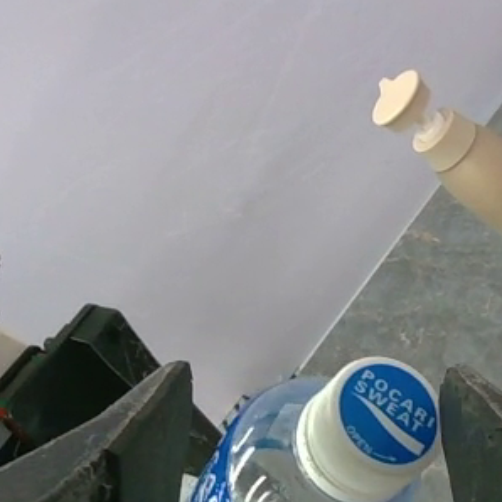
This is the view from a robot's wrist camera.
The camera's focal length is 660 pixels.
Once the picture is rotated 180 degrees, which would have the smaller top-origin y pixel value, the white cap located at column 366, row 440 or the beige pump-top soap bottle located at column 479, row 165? the white cap
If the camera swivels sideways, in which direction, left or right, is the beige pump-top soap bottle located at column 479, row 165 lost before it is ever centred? left
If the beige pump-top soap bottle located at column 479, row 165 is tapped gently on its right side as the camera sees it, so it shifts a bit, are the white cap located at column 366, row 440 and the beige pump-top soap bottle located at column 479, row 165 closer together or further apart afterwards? closer together
